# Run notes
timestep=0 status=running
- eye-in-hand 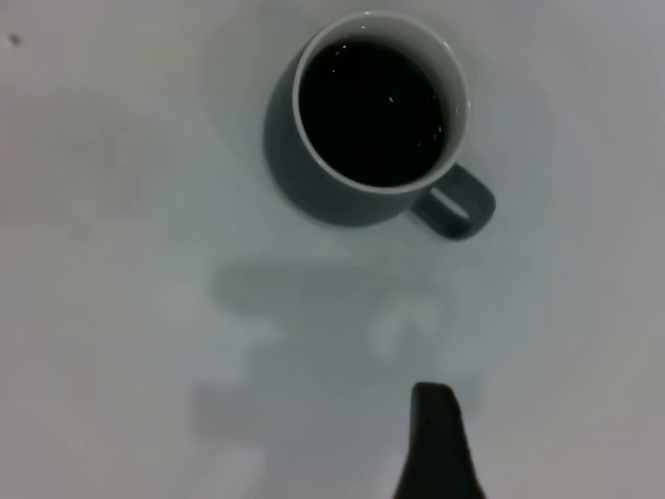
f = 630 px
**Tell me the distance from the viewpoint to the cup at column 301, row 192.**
It's roughly 34.5 cm from the lens.

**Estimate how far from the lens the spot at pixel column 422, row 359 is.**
It's roughly 37.4 cm from the lens.

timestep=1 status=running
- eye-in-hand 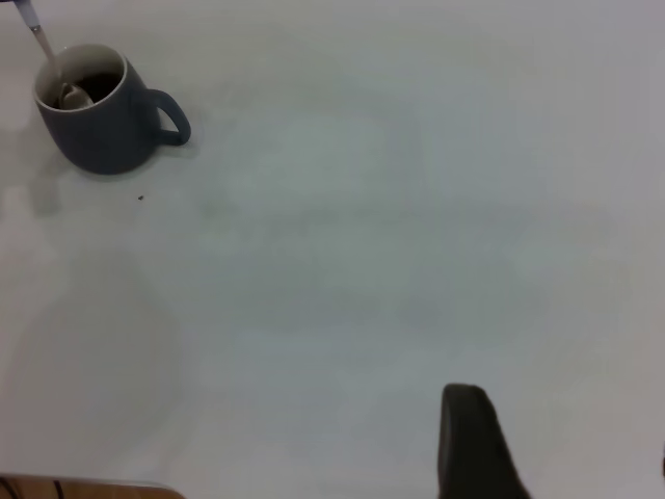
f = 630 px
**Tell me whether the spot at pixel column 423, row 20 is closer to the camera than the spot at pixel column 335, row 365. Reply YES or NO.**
NO

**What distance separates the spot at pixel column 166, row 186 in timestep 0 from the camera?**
Depth: 35.0 cm.

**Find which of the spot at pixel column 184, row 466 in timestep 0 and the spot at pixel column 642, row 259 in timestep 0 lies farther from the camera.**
The spot at pixel column 642, row 259 in timestep 0 is deeper.

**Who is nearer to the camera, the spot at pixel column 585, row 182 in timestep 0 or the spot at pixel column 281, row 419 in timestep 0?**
The spot at pixel column 281, row 419 in timestep 0 is closer.

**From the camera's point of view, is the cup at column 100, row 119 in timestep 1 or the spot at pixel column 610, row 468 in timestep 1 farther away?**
The cup at column 100, row 119 in timestep 1, it's more distant.

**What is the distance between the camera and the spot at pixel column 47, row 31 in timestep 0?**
Approximately 34.6 cm.

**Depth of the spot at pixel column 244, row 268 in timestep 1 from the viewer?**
Its depth is about 54.2 cm.

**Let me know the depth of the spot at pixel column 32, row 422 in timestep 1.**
I'd estimate 48.0 cm.

